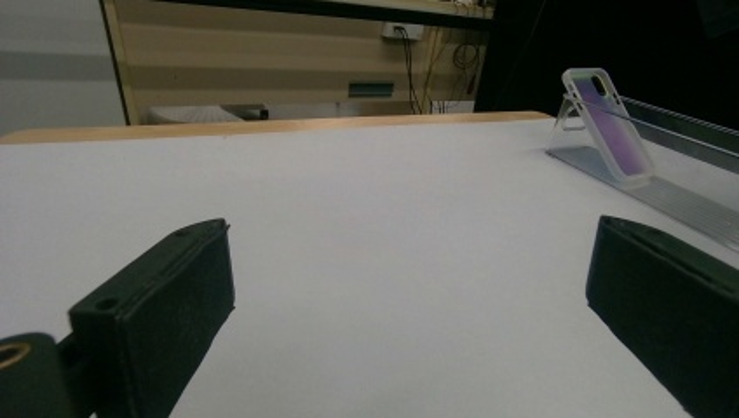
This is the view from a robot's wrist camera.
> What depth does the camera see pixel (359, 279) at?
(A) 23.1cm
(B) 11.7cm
(A) 23.1cm
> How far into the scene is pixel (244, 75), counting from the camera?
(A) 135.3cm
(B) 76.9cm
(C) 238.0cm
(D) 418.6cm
(A) 135.3cm
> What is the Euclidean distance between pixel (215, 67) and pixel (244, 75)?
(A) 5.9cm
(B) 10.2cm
(B) 10.2cm
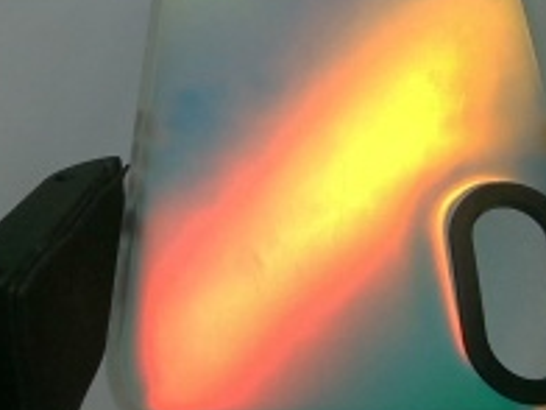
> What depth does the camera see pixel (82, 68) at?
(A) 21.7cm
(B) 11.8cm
(A) 21.7cm
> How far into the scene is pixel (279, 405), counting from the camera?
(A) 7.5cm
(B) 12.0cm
(A) 7.5cm
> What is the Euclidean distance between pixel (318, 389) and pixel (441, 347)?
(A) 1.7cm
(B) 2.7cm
(A) 1.7cm
